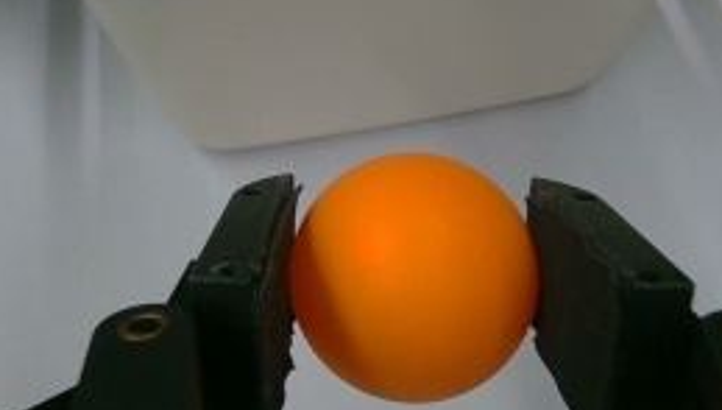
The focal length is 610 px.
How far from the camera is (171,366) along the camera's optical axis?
6.2 centimetres

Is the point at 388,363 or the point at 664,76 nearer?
the point at 388,363

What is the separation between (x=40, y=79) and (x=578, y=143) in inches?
12.20

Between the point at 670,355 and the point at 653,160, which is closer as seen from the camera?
the point at 670,355

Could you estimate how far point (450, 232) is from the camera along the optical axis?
8.6 centimetres

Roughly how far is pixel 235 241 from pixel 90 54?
32.1cm

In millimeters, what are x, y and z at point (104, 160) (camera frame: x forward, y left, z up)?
(329, 141, 25)

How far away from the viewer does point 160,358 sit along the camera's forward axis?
2.47 inches

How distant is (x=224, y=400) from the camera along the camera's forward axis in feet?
0.246

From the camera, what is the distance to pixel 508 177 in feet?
1.076

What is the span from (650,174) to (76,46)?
33.7cm

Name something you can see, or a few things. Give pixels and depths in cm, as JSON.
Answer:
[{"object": "orange ball", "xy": [411, 277], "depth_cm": 8.3}]

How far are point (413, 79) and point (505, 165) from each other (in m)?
0.082

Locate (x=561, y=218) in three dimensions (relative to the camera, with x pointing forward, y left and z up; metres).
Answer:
(0.087, -0.028, -0.002)

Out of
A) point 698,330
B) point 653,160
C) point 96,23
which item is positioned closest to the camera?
point 698,330

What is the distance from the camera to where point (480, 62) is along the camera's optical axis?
0.911ft

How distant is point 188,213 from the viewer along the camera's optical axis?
1.047ft

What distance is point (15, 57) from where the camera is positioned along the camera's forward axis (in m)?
0.352
